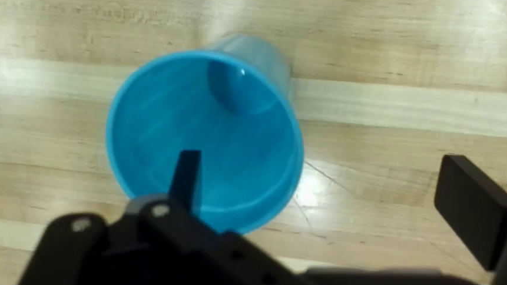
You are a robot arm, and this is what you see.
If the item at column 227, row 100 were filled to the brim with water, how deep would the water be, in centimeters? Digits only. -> 11
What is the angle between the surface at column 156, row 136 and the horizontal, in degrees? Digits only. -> 85
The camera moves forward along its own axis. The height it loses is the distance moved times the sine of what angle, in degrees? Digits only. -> 66
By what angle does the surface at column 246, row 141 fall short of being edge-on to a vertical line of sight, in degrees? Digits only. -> 4
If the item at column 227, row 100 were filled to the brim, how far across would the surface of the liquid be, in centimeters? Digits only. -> 7
